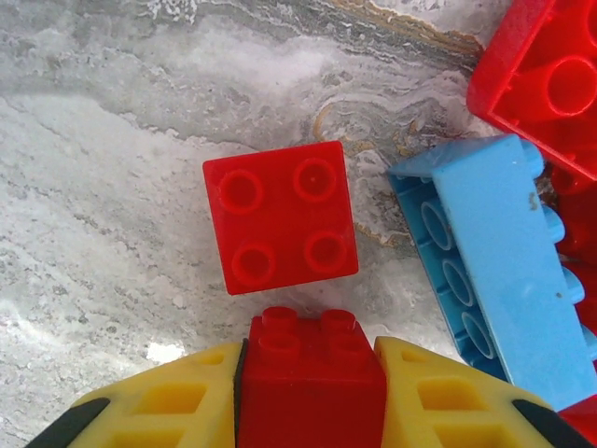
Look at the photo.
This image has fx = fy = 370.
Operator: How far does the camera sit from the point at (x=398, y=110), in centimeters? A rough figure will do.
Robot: 10 centimeters.
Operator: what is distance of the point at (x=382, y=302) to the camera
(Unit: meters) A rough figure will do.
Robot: 0.11 meters.
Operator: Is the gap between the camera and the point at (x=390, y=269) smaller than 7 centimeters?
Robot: No.
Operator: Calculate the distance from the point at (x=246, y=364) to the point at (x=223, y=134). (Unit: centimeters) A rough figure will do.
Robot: 6 centimeters.
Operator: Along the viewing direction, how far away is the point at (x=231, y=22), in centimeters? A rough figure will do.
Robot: 9 centimeters.
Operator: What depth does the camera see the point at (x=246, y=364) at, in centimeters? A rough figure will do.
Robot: 8 centimeters.
